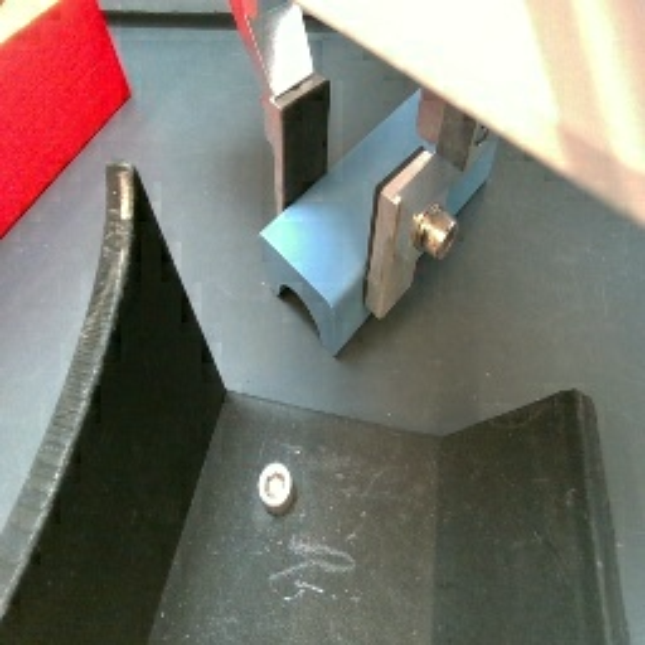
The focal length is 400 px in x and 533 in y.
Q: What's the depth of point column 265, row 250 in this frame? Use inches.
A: roughly 6.2 inches
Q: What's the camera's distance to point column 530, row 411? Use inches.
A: roughly 3.8 inches
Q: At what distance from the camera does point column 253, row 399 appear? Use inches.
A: roughly 5.2 inches
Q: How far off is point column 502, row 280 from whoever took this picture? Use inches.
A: roughly 6.0 inches
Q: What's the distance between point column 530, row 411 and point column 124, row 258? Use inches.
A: roughly 3.8 inches
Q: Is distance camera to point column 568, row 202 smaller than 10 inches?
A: yes
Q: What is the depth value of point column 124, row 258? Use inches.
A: roughly 3.1 inches
